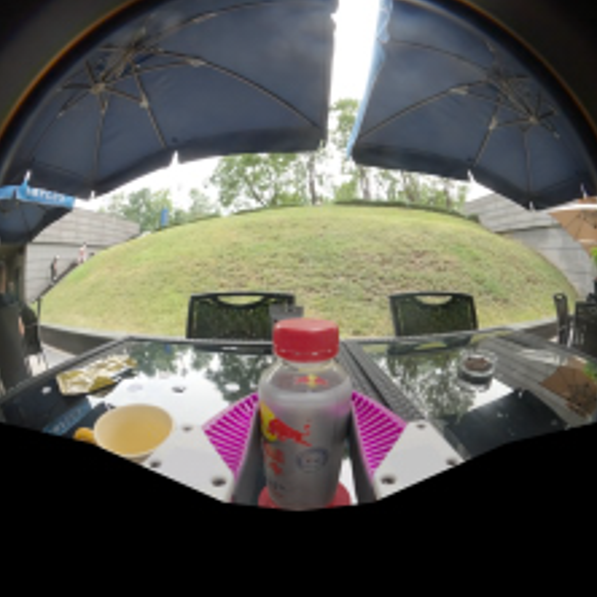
> Camera distance of the surface at 216,385 (cm)? Tell me briefly.
Around 42 centimetres.
> Camera distance of the surface at 450,361 (cm)? Tell me briefly.
Around 50 centimetres.
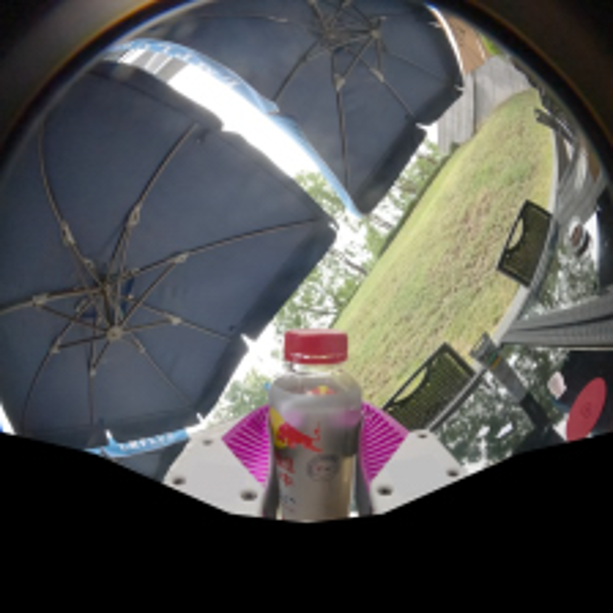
> Camera distance of the surface at 176,190 (cm)? Tell me briefly.
Around 105 centimetres.
> Camera distance of the surface at 192,244 (cm)? Tell me briefly.
Around 141 centimetres.
